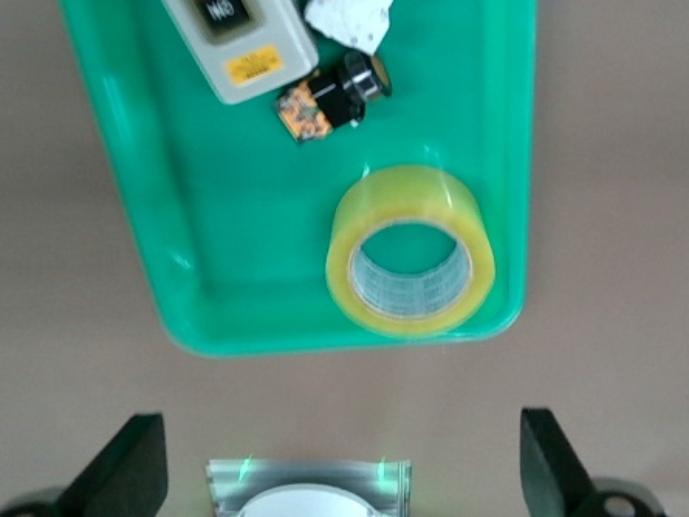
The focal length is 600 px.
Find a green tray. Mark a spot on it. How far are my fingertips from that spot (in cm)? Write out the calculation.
Where the fingertips would meet: at (346, 422), depth ~ 16.4 cm
Green tray: at (229, 205), depth ~ 42.4 cm
Ahead = object depth - fingertip depth = 42.4 - 16.4 = 26.0 cm
Right of the fingertips ~ -9.9 cm
Down from the fingertips ~ -5.5 cm
Straight-line distance = sqrt(ahead**2 + right**2 + down**2) = sqrt(26.0**2 + (-9.9)**2 + (-5.5)**2) = 28.4 cm
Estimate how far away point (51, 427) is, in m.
0.534
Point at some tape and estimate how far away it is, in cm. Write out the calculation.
Position in the image: (426, 304)
Edge pixels: (411, 166), (411, 335)
Size in the image = 335 - 166 = 169 px
Real size ~ 11.8 cm
Depth = focal length * real size / size in the image = 600 * 11.8 / 169 = 41.9 cm
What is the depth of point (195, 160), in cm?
40.6
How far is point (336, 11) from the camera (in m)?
0.328
